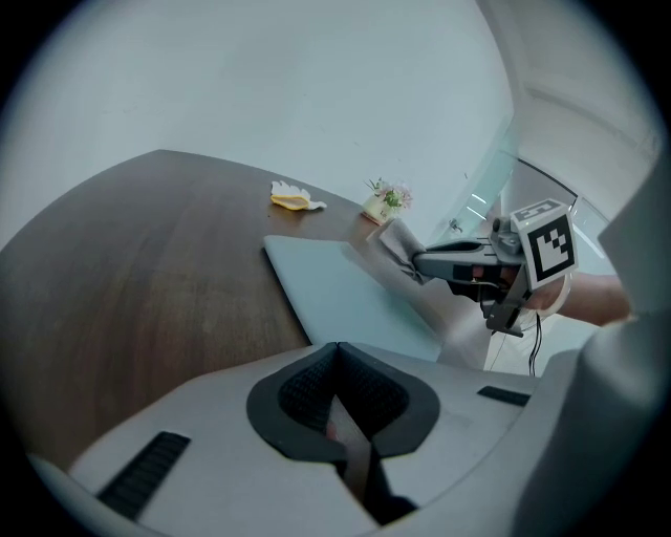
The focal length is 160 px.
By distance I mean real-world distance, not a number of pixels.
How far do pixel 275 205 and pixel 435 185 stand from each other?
1188 mm

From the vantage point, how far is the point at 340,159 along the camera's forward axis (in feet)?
2.070

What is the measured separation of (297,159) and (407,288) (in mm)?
625

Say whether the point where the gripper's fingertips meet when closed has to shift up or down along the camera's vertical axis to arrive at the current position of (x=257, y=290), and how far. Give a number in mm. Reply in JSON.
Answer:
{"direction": "up", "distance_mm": 33}

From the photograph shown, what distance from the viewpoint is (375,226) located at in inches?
22.97

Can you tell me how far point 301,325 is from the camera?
0.134m

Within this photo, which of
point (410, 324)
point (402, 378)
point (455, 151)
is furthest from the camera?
point (455, 151)

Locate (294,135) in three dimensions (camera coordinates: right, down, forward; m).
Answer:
(-0.169, -0.505, 0.490)

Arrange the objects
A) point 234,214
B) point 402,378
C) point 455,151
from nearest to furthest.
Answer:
point 402,378 < point 234,214 < point 455,151

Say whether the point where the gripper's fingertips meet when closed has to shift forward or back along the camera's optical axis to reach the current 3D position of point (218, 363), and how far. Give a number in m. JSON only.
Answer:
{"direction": "back", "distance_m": 0.029}

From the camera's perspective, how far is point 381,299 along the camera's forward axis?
205 millimetres

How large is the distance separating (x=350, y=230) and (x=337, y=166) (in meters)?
0.440

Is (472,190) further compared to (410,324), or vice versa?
(472,190)

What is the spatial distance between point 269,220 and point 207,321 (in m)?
0.195

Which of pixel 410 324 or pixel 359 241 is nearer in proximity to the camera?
pixel 410 324

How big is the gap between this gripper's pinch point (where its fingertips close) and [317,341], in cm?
3.0

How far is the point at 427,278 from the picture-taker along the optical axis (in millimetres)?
196

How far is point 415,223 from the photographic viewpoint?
115.6 cm

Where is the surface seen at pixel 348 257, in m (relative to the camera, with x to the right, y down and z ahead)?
(0.016, -0.017, 0.251)

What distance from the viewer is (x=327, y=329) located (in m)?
0.138

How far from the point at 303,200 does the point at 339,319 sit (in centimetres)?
26.5

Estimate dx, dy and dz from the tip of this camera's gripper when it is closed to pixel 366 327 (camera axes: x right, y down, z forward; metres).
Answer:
(0.020, 0.008, 0.045)

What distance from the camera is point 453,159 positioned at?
897 mm

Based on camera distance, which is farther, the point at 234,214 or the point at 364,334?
the point at 234,214

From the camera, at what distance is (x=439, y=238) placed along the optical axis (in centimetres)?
144.5

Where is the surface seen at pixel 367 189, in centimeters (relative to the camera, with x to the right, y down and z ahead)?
(15.4, -42.1, 78.8)

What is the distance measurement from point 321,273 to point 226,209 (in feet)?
0.624
